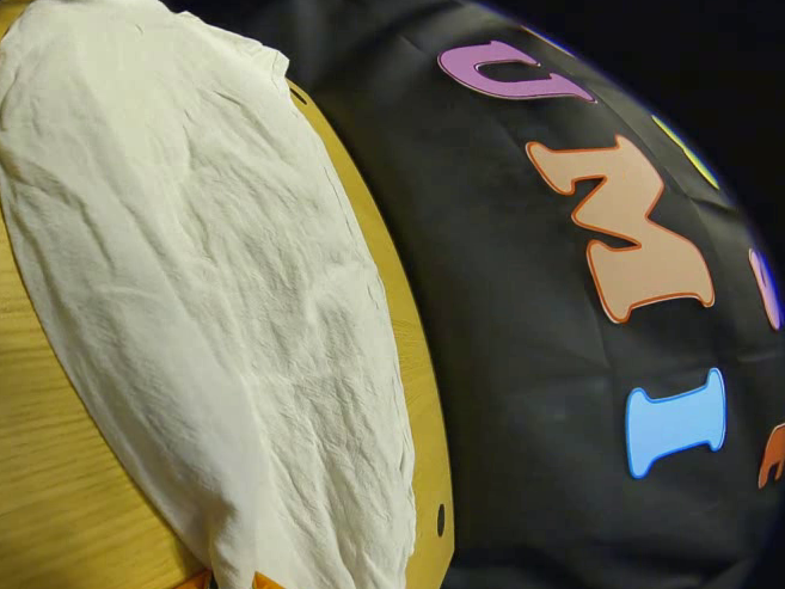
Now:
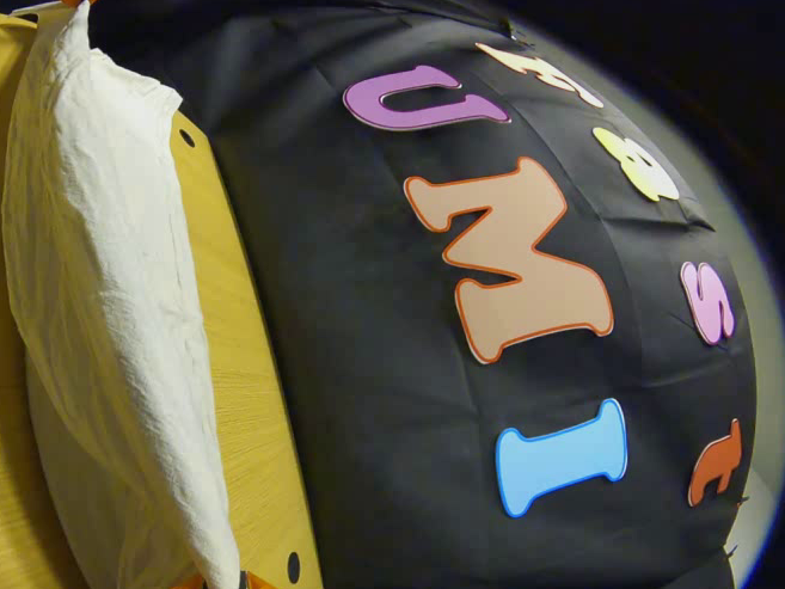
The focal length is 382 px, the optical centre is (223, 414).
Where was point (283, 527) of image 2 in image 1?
[436, 478]
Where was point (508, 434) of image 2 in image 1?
[636, 394]
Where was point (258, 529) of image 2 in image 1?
[423, 478]
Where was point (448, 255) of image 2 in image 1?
[577, 217]
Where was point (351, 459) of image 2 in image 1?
[496, 413]
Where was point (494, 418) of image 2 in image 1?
[624, 377]
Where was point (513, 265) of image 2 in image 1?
[632, 232]
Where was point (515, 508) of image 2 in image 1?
[638, 469]
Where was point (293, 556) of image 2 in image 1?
[441, 508]
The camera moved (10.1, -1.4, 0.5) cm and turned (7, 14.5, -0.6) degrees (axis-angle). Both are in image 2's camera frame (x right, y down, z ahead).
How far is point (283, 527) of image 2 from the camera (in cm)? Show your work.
In image 1: (436, 478)
Lens distortion: too large to triangulate
Depth by eye ≈ 56.6 cm
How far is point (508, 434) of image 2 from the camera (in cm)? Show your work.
In image 1: (636, 394)
Lens distortion: too large to triangulate
Depth by eye ≈ 48.8 cm
